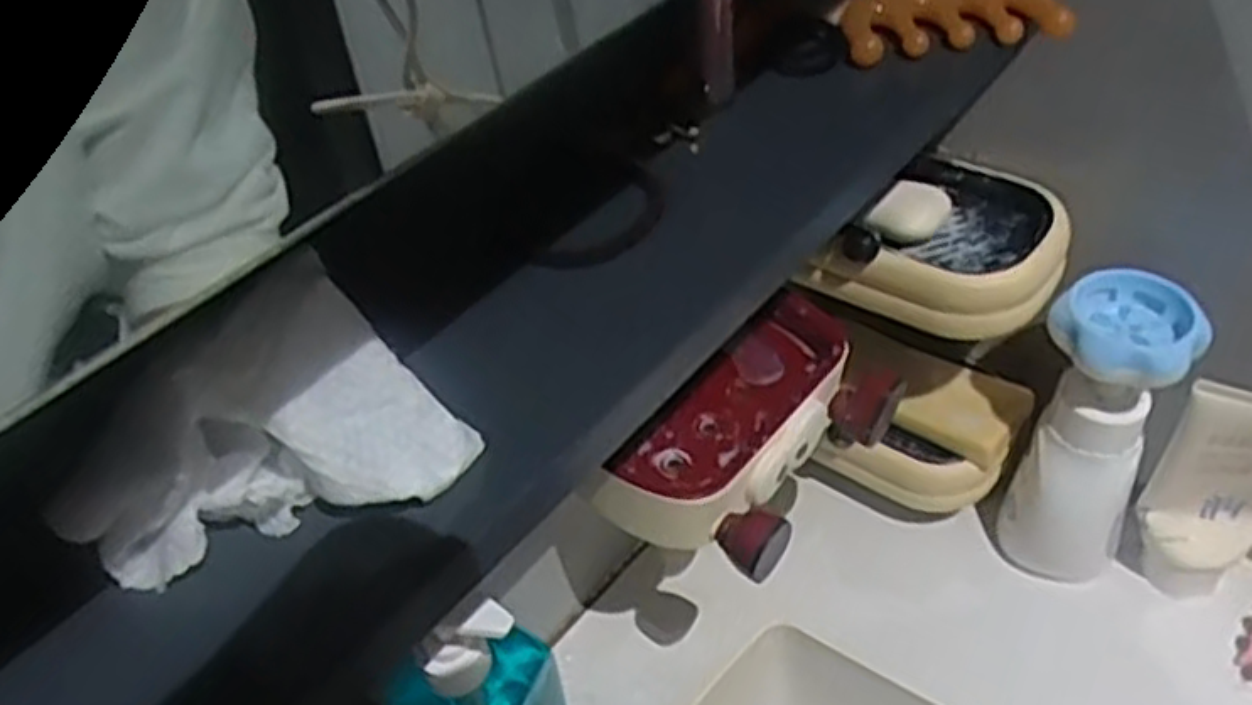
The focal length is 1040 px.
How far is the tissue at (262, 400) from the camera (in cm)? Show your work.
Edge pixels: (120, 585), (386, 344)
Actual size ~ 9.8 cm
Apparent size = sqrt((386 - 120)**2 + (585 - 344)**2) = 359 px
Distance from the camera = focal length * actual size / apparent size = 1040 * 9.8 / 359 = 28.4 cm
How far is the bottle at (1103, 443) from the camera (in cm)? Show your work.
Edge pixels: (1156, 274), (1020, 569)
Actual size ~ 18.0 cm
Apparent size = sqrt((1156 - 1020)**2 + (569 - 274)**2) = 325 px
Distance from the camera = focal length * actual size / apparent size = 1040 * 18.0 / 325 = 57.6 cm
